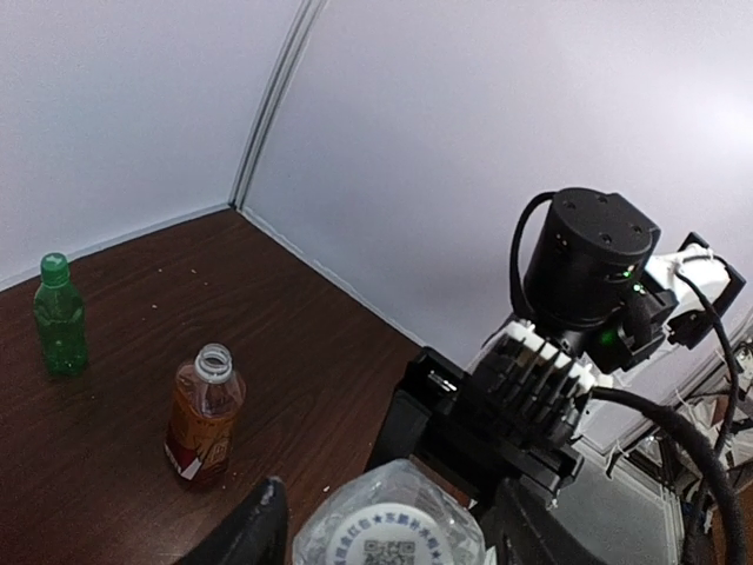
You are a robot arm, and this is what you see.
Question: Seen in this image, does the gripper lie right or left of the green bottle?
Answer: right

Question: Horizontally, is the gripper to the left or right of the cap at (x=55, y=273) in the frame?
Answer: right

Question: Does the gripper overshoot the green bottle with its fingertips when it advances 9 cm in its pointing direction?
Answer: no

